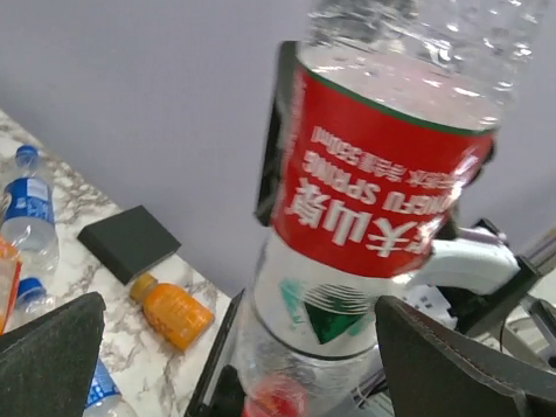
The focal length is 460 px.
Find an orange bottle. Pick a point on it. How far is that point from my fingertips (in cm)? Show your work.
Where the fingertips would meet: at (238, 305), depth: about 14.9 cm
Orange bottle: at (174, 312), depth: about 61.8 cm
Forward = object depth - fingertip depth = 61.8 - 14.9 = 46.9 cm
Right of the fingertips: about -10.8 cm
Down from the fingertips: about 6.9 cm
Distance = sqrt(forward^2 + right^2 + down^2) = sqrt(46.9^2 + (-10.8)^2 + 6.9^2) = 48.6 cm
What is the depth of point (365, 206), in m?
0.122
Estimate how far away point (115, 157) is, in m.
0.782
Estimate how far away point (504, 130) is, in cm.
67.8
